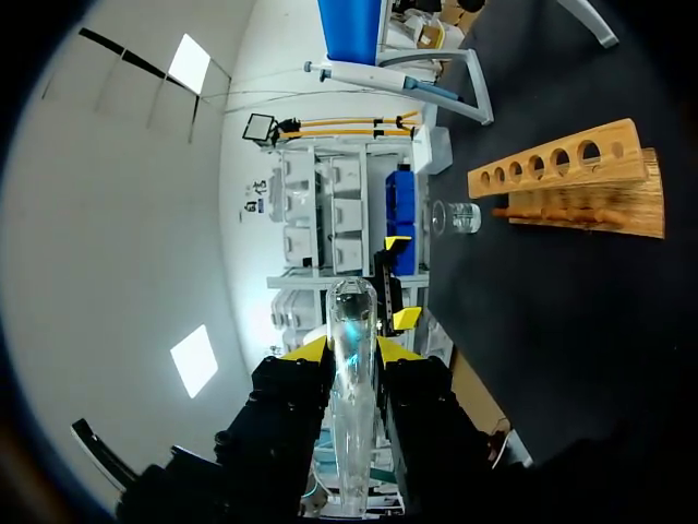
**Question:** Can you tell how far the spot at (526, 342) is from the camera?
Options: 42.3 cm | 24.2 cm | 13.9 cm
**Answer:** 24.2 cm

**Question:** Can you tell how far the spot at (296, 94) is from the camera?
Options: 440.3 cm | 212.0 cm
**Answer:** 212.0 cm

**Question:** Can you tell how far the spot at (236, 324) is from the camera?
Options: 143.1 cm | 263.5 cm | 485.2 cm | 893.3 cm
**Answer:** 263.5 cm

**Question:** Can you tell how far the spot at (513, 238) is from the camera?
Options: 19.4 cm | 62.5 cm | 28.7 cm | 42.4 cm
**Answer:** 28.7 cm

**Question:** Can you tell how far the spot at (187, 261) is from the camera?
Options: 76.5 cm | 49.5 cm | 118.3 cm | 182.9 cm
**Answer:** 182.9 cm

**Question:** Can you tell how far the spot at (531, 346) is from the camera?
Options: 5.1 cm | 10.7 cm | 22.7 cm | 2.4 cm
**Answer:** 22.7 cm

